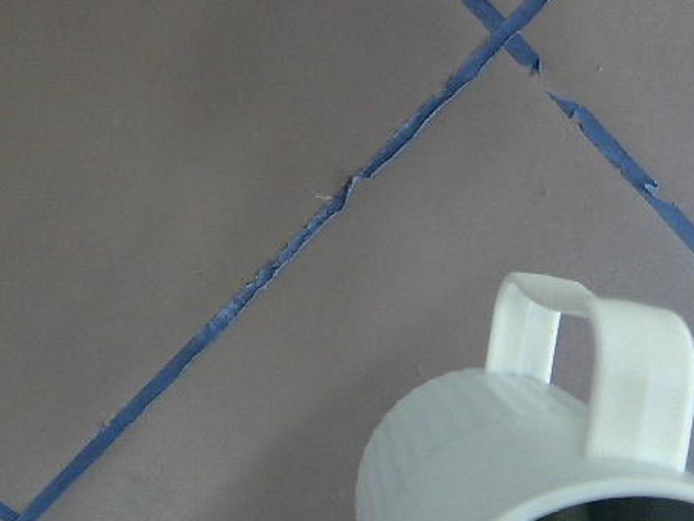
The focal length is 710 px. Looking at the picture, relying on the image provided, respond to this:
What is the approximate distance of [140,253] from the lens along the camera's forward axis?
14.87 inches

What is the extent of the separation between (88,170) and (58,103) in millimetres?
36

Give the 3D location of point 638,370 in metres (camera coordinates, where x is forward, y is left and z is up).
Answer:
(0.156, -0.062, -0.023)

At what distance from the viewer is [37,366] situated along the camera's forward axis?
392 millimetres

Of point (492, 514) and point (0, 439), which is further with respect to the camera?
point (0, 439)

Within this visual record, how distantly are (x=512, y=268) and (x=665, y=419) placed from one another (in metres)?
0.250

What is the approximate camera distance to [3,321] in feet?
1.252

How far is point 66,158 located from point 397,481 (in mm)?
262

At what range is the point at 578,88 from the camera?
0.375m

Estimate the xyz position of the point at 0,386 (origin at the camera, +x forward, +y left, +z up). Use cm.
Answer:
(39.4, 19.2, -7.0)

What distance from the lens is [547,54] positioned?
367mm

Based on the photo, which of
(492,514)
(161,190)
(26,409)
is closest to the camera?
(492,514)

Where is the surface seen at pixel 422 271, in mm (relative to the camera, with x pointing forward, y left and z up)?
(399, -42, -6)

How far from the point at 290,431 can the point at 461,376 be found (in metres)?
0.221

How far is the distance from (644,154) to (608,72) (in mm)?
50

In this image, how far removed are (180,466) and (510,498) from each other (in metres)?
0.321

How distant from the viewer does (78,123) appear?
1.157 feet

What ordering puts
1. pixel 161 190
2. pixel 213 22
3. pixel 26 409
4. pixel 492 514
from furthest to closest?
pixel 26 409, pixel 161 190, pixel 213 22, pixel 492 514

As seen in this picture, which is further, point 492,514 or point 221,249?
point 221,249

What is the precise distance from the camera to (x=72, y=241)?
0.372 metres

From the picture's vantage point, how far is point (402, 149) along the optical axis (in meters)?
0.375

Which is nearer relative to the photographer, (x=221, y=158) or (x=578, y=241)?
(x=221, y=158)

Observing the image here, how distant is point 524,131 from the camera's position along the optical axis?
14.93 inches
